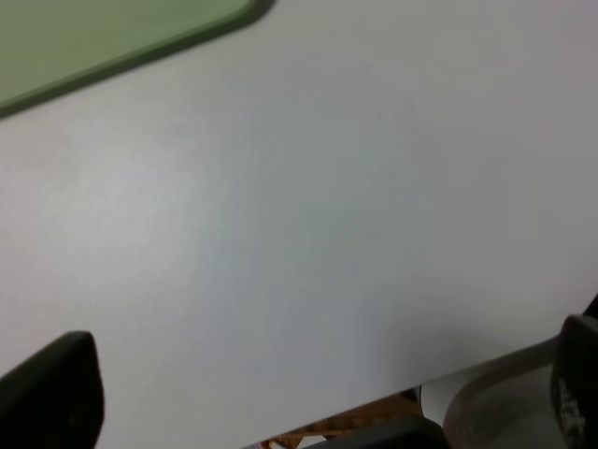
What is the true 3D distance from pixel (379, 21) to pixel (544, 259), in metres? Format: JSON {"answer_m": 0.163}
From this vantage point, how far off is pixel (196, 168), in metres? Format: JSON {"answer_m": 0.335}
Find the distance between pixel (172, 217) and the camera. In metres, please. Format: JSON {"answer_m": 0.335}
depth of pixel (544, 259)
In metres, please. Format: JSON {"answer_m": 0.321}
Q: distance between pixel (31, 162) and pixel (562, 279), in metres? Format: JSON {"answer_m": 0.315}
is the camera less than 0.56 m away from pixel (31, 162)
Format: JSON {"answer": true}
